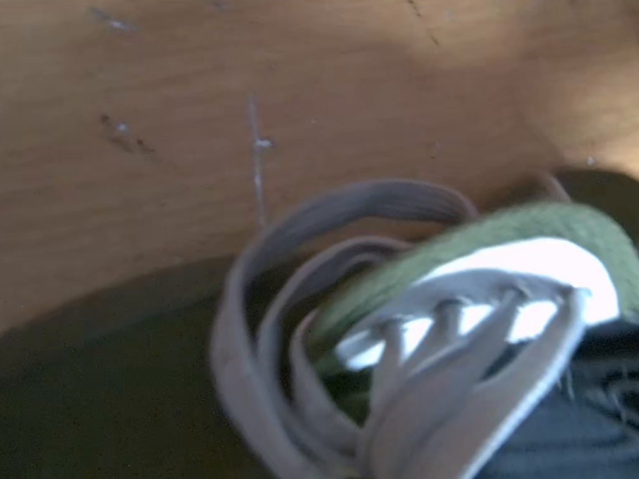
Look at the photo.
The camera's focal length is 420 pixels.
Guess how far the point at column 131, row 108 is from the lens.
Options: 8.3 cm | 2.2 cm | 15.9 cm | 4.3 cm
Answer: 15.9 cm
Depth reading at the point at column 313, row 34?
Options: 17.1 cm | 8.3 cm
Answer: 17.1 cm
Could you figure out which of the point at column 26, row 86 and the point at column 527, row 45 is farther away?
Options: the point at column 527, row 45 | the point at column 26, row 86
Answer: the point at column 527, row 45
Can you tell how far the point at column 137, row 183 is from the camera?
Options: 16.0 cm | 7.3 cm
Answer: 16.0 cm
